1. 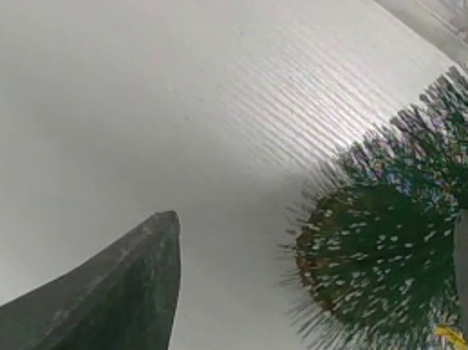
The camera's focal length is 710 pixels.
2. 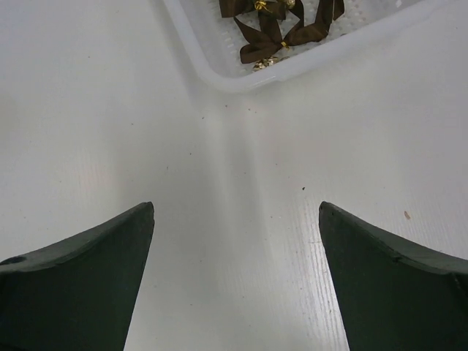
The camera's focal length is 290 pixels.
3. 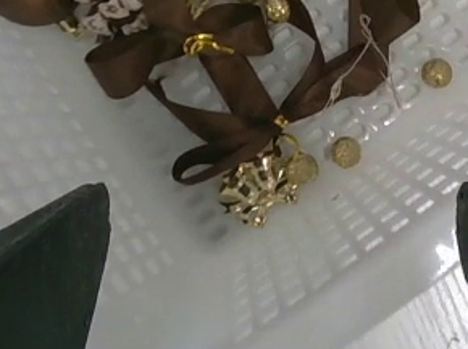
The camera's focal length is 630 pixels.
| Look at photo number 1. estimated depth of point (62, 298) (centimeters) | 10.1 |
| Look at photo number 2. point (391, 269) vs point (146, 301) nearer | point (391, 269) |
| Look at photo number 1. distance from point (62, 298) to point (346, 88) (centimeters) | 34.6 |
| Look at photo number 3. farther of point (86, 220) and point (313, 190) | point (313, 190) |
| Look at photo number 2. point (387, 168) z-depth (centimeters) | 32.2 |
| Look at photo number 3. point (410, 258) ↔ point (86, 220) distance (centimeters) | 9.8 |
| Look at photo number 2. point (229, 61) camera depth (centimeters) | 35.2 |
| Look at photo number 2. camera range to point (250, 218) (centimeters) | 32.8 |
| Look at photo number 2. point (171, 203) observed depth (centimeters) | 33.8 |
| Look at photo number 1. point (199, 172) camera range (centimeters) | 40.6 |
